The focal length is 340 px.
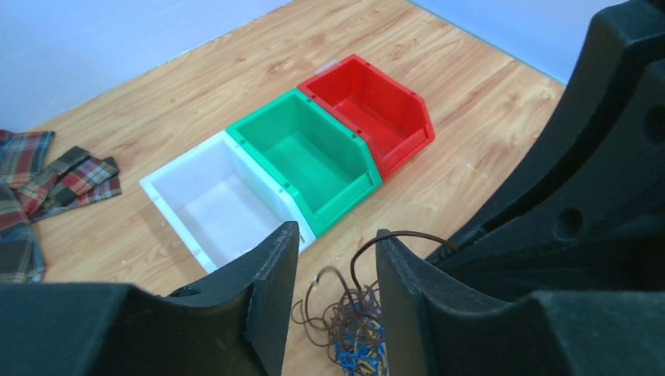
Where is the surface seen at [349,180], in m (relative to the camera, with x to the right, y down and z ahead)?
(0.016, -0.016, 0.497)

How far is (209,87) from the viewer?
0.59 metres

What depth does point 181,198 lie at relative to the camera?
0.45 m

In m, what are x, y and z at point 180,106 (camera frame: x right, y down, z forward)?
(-0.266, -0.144, 0.567)

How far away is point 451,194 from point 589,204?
16.52 inches

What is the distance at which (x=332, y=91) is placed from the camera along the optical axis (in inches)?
21.38

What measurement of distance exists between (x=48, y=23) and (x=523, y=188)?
0.63 m

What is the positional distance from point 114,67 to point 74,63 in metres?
0.06

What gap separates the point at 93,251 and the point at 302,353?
0.973ft

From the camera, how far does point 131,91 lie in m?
0.58

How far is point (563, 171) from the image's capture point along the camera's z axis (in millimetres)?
100

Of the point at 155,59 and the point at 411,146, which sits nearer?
the point at 411,146

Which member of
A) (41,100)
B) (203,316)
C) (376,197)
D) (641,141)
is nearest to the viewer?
(203,316)

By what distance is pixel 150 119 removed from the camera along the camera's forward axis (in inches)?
21.61

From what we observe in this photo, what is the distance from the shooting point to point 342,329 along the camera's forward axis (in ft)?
1.27

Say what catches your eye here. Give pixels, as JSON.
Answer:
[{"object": "brown strand", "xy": [408, 235]}]

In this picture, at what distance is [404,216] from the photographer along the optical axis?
1.546 ft

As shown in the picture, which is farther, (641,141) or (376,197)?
(376,197)
